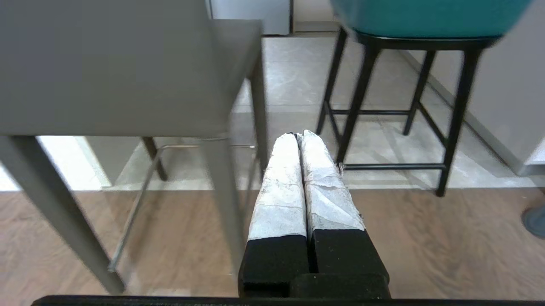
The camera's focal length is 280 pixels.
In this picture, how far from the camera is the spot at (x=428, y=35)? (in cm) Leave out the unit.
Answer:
62.6
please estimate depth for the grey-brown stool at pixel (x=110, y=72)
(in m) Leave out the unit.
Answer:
0.318
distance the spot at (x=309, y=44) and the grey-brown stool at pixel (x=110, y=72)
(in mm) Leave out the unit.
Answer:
2080
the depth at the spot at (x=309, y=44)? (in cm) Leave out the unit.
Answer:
218.3
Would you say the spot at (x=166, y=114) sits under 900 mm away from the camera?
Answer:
Yes.
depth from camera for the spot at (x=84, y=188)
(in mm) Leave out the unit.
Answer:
1035
